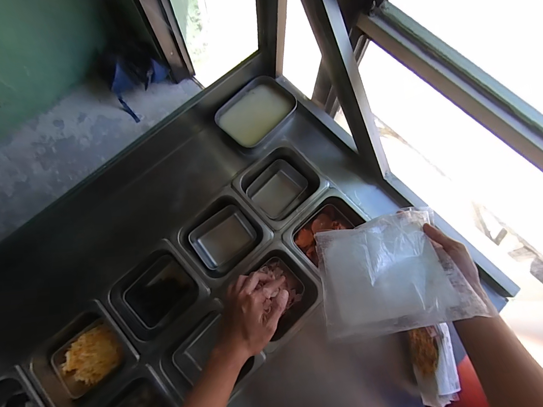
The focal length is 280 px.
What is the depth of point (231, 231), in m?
0.592
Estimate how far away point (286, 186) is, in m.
0.634
